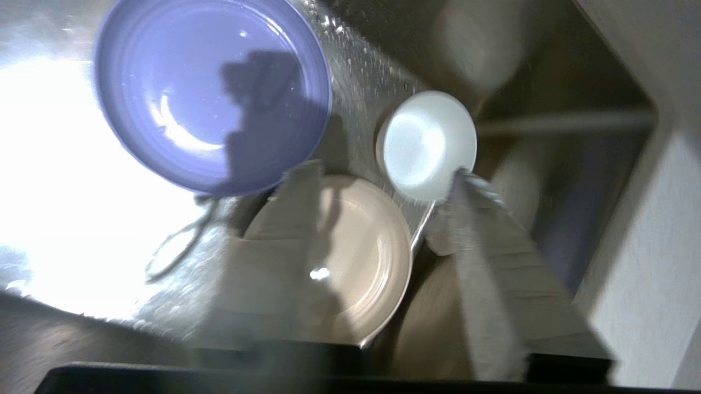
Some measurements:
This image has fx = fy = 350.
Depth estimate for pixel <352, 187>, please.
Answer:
0.415 m
